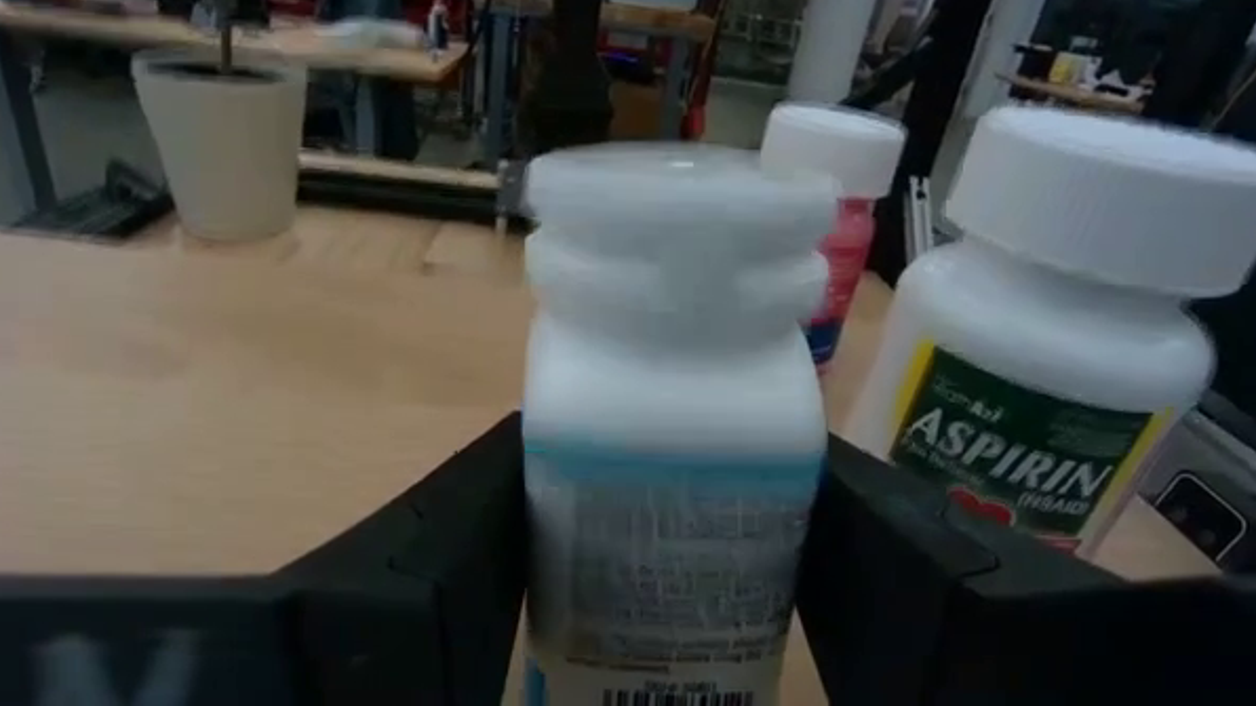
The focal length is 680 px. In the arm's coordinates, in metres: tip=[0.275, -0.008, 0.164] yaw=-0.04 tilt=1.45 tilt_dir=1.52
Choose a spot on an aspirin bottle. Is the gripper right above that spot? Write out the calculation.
Aspirin bottle: pixel (1058, 359)
Where the gripper would land: (659, 451)
Offset right in the picture ≈ 0.059 m
Offset up in the picture ≈ 0.003 m
Picture right, in the arm's axes = (cos(yaw), sin(yaw)) = (cos(-0.04), sin(-0.04)) = (0.999, -0.040)
Picture up, in the arm's axes = (-sin(yaw), cos(yaw)) = (0.040, 0.999)
Move = offset right * picture right + offset up * picture up = 0.059 * (0.999, -0.040) + 0.003 * (0.040, 0.999) = (0.059, 0.001) m
Goal = tip + move = (0.275, -0.008) + (0.059, 0.001) = (0.334, -0.007) m
Distance to move = sqrt(0.059^2 + 0.001^2) = 0.059 m
Lined up (within 0.02 m)? 0.059 >= 0.02, so no
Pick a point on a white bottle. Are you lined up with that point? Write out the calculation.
White bottle: pixel (671, 433)
Where the gripper would land: (659, 451)
Offset right in the picture ≈ -0.005 m
Offset up in the picture ≈ -0.027 m, after correcting for the viewing angle (in raw pixels, the point is above the landing spot)
Picture right, in the arm's axes = (cos(yaw), sin(yaw)) = (cos(-0.04), sin(-0.04)) = (0.999, -0.040)
Picture up, in the arm's axes = (-sin(yaw), cos(yaw)) = (0.040, 0.999)
Move = offset right * picture right + offset up * picture up = -0.005 * (0.999, -0.040) + (-0.027) * (0.040, 0.999) = (-0.006, -0.027) m
Goal = tip + move = (0.275, -0.008) + (-0.006, -0.027) = (0.269, -0.035) m
Distance to move = sqrt((-0.006)^2 + (-0.027)^2) = 0.028 m
Lined up (within 0.02 m)? 0.028 >= 0.02, so no
